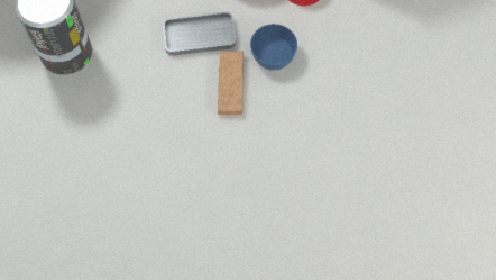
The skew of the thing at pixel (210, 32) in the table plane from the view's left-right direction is 8 deg.
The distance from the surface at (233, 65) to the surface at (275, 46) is 6.4 cm.
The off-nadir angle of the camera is 23 deg.
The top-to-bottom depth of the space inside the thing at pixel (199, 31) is 0.8 cm.
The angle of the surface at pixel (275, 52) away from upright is 90 deg.
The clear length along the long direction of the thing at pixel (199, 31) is 8.7 cm.
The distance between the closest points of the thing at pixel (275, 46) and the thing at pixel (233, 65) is 1.1 cm.
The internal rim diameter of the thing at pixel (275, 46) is 5.8 cm.
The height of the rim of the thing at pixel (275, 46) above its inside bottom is 2.3 cm.
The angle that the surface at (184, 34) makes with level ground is 0 deg.
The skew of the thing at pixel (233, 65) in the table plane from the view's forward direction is 3 deg.
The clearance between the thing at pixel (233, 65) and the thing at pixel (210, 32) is 0.7 cm.
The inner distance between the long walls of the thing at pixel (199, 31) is 4.6 cm.
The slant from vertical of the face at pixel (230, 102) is 90 deg.
